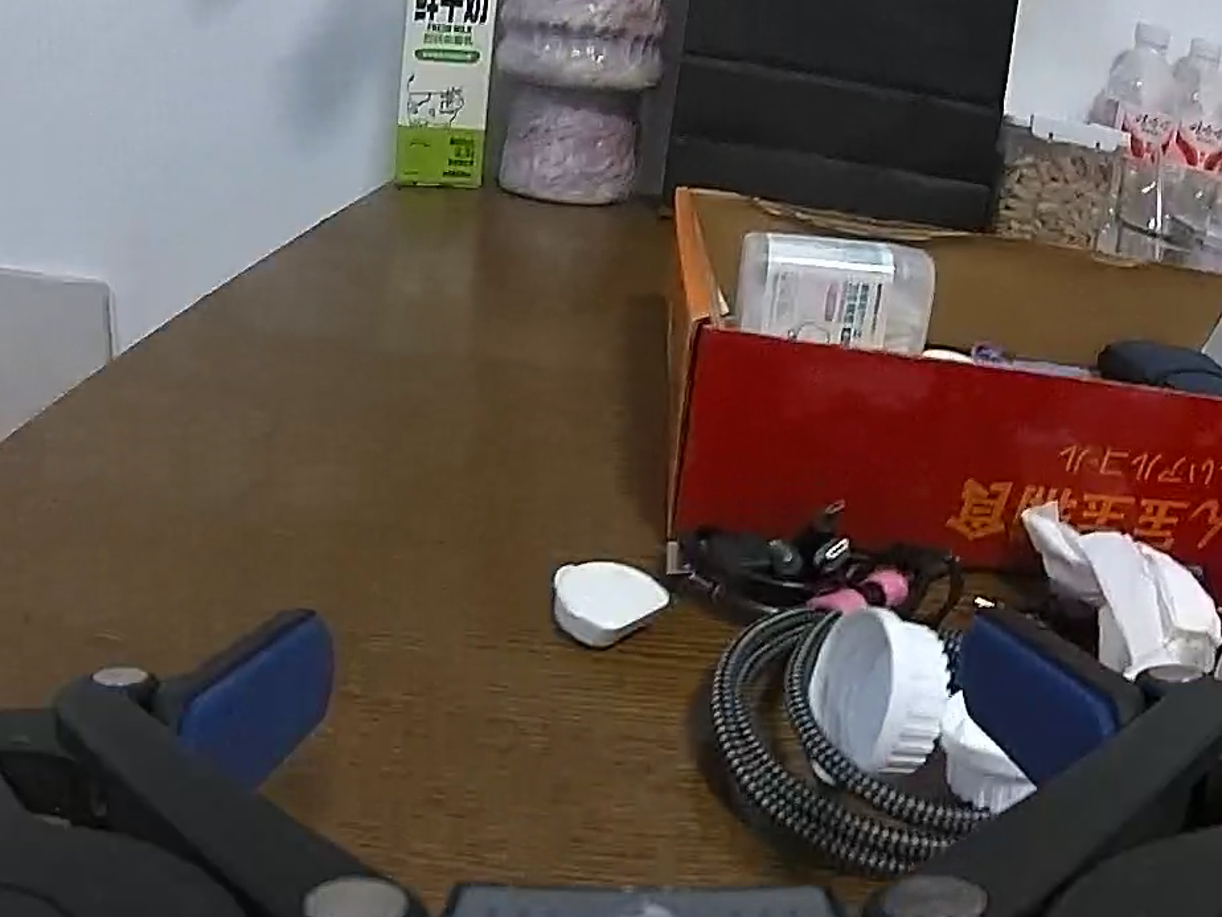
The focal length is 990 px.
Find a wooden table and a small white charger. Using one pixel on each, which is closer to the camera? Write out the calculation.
Wooden table: at (393, 414), depth ≈ 37.9 cm
Small white charger: at (606, 600), depth ≈ 25.9 cm
Compare the depths: 25.9 < 37.9
Closer: small white charger
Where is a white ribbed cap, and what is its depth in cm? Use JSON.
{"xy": [873, 690], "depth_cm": 20.5}
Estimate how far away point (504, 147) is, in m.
0.801
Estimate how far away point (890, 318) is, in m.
0.429
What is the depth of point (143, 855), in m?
0.059
